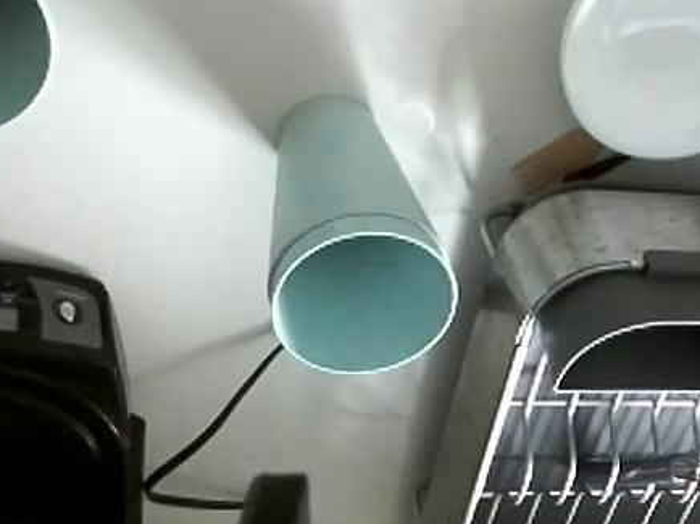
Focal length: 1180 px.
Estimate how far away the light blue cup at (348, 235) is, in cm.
55.0
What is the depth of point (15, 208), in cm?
64.4
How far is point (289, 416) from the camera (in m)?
0.796
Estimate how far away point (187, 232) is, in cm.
67.6
